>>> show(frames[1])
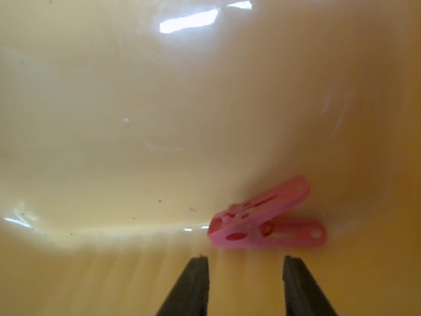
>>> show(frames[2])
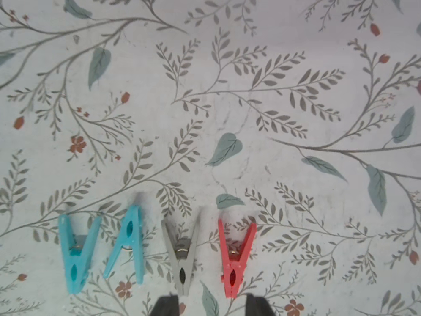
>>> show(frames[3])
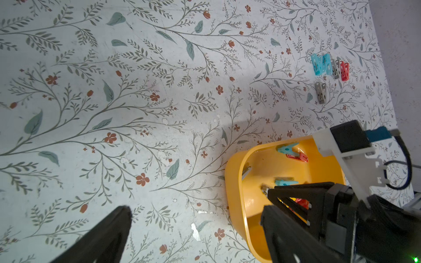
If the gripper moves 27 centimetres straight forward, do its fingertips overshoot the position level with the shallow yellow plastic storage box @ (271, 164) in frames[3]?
yes
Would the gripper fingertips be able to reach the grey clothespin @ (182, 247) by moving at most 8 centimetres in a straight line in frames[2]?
no
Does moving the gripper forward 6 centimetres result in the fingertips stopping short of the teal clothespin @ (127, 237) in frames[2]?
yes
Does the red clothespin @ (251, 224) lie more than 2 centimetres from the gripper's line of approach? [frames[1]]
no
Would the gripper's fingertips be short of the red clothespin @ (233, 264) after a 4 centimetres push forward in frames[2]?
yes
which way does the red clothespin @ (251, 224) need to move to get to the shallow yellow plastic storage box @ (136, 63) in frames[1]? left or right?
left
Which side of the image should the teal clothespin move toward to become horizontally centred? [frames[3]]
left
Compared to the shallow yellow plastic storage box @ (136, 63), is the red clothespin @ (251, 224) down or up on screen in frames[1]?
down
